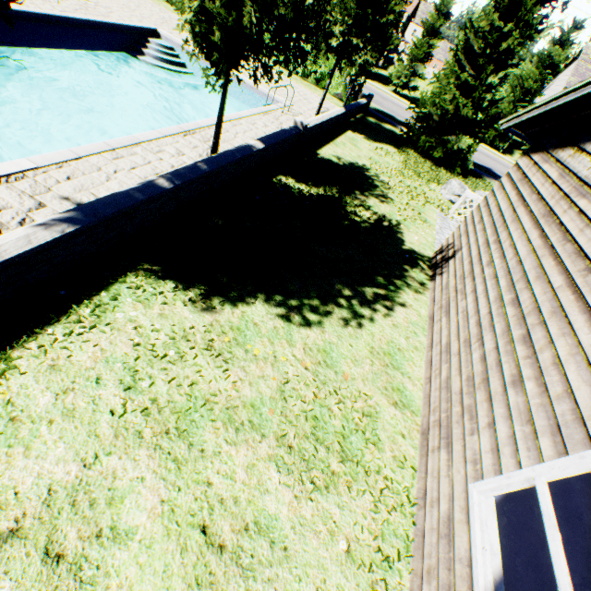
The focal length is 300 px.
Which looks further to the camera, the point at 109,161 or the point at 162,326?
the point at 109,161

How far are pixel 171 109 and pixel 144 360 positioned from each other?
44.5 feet

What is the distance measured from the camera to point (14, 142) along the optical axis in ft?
29.3

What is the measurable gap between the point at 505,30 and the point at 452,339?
15925 millimetres

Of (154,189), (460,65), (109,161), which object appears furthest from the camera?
(460,65)

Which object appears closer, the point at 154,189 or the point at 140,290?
the point at 140,290

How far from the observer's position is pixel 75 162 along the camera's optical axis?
5.97 meters

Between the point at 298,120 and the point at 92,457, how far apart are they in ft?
34.5

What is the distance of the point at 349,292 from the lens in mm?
6445

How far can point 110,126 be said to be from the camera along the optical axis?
11008 millimetres

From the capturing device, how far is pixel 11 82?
34.9 ft

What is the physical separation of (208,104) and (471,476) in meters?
17.3

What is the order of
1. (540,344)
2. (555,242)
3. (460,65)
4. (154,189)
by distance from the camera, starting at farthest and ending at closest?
(460,65) → (154,189) → (555,242) → (540,344)

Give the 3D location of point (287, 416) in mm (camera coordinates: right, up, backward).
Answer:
(-109, -1671, -4098)

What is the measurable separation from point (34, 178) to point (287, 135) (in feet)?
21.7

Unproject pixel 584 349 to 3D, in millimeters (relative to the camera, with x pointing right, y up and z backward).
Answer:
(2884, -540, -2953)

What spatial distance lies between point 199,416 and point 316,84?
23.3 meters

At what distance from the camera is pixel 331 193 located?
372 inches

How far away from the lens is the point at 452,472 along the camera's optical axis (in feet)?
12.0

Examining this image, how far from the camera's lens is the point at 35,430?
3.03 m

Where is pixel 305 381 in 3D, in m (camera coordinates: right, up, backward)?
(0.15, -1.31, -4.49)

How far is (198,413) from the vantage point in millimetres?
3703
